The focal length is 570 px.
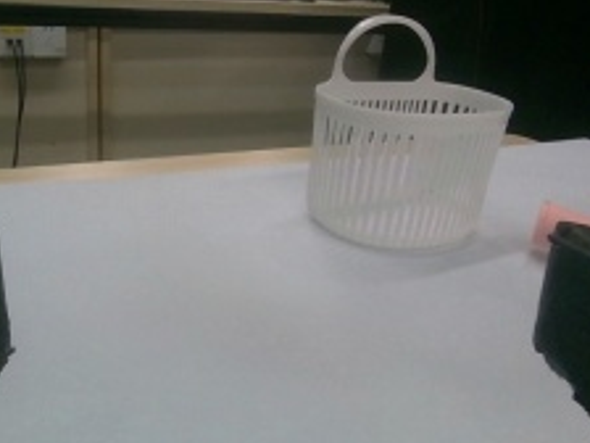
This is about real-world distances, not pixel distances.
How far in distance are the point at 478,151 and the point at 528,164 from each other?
25.8 centimetres

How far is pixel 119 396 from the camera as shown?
0.767ft

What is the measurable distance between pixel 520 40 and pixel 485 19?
0.12 meters

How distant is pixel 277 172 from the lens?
1.637ft

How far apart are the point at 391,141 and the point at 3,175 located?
33.7 cm

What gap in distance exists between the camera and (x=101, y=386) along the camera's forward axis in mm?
237

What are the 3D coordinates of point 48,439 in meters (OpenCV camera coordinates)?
(-0.094, 0.083, 0.207)

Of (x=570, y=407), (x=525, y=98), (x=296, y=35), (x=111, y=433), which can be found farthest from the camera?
(x=296, y=35)

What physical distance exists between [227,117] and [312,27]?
0.36 meters

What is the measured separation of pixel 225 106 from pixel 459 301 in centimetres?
141.3

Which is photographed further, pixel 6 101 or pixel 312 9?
pixel 312 9

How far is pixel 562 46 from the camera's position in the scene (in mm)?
1408

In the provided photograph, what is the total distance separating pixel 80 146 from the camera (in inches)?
58.38

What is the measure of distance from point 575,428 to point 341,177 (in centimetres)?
18.9

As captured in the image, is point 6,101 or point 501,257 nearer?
point 501,257

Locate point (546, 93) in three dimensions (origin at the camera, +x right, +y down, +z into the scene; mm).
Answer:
(596, -308, 1461)

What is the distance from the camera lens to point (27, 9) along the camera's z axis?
1252 millimetres

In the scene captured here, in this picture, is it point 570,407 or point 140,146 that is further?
point 140,146

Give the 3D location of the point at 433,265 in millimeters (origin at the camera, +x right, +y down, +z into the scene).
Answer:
(87, 28, 382)

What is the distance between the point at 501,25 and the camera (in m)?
1.55

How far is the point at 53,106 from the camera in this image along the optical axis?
1401 millimetres

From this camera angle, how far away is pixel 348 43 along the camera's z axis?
404 mm

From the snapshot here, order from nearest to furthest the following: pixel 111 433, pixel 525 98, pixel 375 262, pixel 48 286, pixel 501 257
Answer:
pixel 111 433
pixel 48 286
pixel 375 262
pixel 501 257
pixel 525 98
